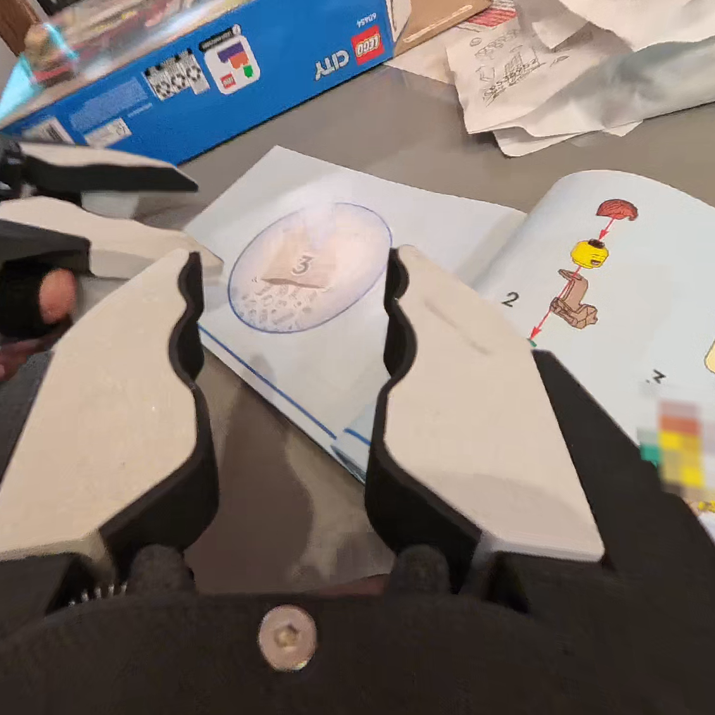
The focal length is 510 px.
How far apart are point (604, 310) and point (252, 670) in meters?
0.138

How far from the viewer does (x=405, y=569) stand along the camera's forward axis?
0.210 ft

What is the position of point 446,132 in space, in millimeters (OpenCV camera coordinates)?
(48, -125, 274)

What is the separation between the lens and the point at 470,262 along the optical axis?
0.219 m

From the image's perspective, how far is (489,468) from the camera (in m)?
0.076

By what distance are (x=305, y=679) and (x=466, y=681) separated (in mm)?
15

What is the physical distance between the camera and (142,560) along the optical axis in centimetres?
6.1

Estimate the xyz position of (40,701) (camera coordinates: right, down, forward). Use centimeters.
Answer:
(-2.9, 3.0, 4.7)

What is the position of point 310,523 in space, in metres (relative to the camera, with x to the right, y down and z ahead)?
(-0.018, 0.054, 0.182)

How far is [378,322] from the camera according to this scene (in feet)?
0.704

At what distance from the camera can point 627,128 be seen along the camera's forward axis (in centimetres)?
23.8

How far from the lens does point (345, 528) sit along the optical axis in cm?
17.8

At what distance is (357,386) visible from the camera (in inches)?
7.92

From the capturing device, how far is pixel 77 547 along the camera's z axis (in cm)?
6.2
